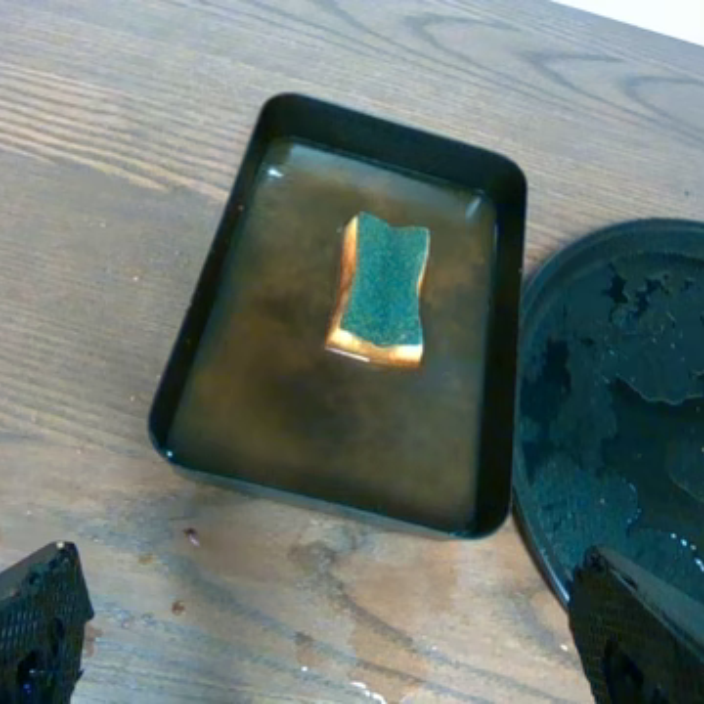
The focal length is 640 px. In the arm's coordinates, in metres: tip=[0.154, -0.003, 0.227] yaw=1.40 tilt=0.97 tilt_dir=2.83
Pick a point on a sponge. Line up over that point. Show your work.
Sponge: at (384, 290)
Going straight down, the gripper lands at: (226, 657)
Gap right in the picture ≈ 0.075 m
Gap up in the picture ≈ 0.200 m
Picture right, in the arm's axes = (cos(yaw), sin(yaw)) = (cos(1.40), sin(1.40)) = (0.170, 0.985)
Picture up, in the arm's axes = (-sin(yaw), cos(yaw)) = (-0.985, 0.170)
Move = gap right × picture right + gap up × picture up = 0.075 × (0.170, 0.985) + 0.200 × (-0.985, 0.170) = (-0.184, 0.108) m
Target = tip + move = (0.154, -0.003) + (-0.184, 0.108) = (-0.030, 0.105) m
Distance to move = √((-0.184)² + 0.108²) = 0.213 m
Lined up to begin with (within 0.02 m)? 0.213 ≥ 0.02, so no
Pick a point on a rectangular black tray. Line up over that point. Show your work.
Rectangular black tray: at (210, 294)
Going straight down, the gripper lands at: (226, 657)
Gap right in the picture ≈ -0.027 m
Gap up in the picture ≈ 0.196 m
Picture right, in the arm's axes = (cos(yaw), sin(yaw)) = (cos(1.40), sin(1.40)) = (0.170, 0.985)
Picture up, in the arm's axes = (-sin(yaw), cos(yaw)) = (-0.985, 0.170)
Move = gap right × picture right + gap up × picture up = -0.027 × (0.170, 0.985) + 0.196 × (-0.985, 0.170) = (-0.198, 0.007) m
Target = tip + move = (0.154, -0.003) + (-0.198, 0.007) = (-0.044, 0.004) m
Distance to move = √((-0.198)² + 0.007²) = 0.198 m
Lined up to begin with (within 0.02 m)? 0.198 ≥ 0.02, so no
